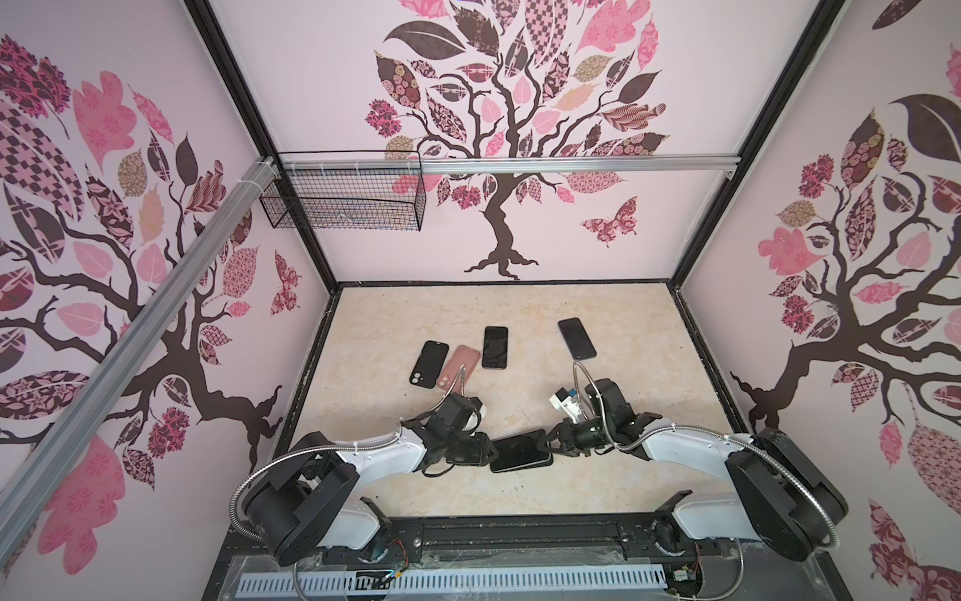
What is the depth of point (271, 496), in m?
0.44
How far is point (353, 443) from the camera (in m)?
0.50
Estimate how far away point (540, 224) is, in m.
1.13
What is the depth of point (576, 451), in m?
0.75
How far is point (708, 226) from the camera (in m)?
1.08
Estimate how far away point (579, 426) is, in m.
0.77
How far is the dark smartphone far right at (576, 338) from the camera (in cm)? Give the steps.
Real size ≈ 14.5 cm
Edges: (565, 318), (586, 359)
Apparent size = √((586 - 565)² + (359 - 318)²) = 46 px
Focal length ≈ 360 px
Depth = focal length × real size / apparent size = 360 × 14.5 / 46 = 113.5 cm
